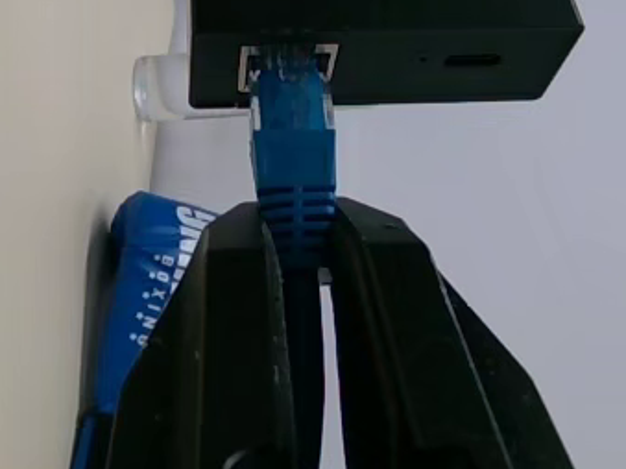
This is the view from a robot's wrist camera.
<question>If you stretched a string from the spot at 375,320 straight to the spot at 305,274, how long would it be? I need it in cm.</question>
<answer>2.1 cm</answer>
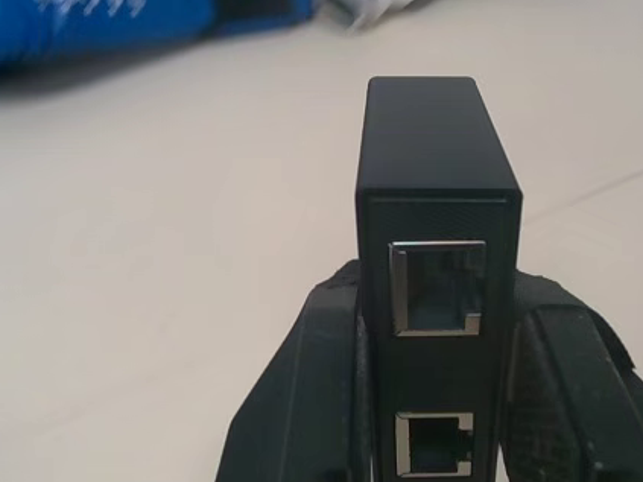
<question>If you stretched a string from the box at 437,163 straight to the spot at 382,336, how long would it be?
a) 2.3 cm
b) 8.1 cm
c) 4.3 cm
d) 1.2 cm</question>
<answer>a) 2.3 cm</answer>
